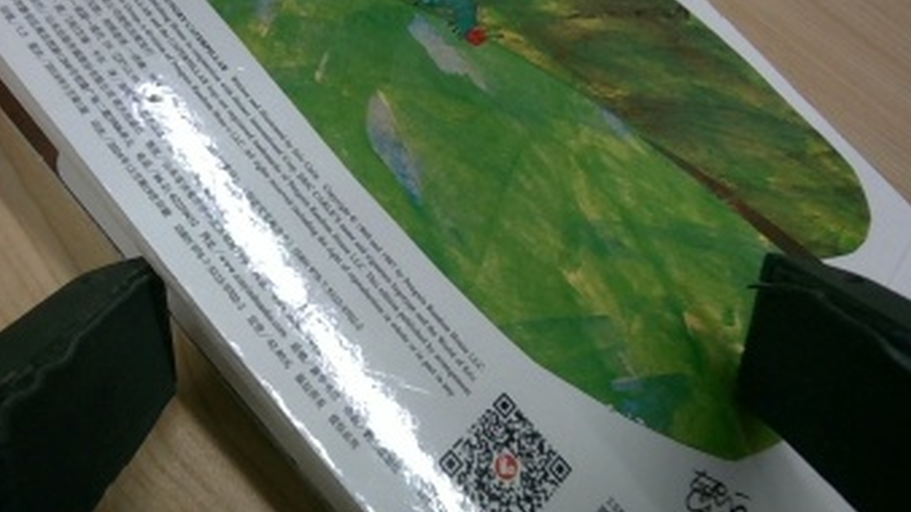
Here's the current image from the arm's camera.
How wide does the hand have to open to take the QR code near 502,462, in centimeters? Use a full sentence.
The breadth of the QR code near 502,462 is about 1.2 cm.

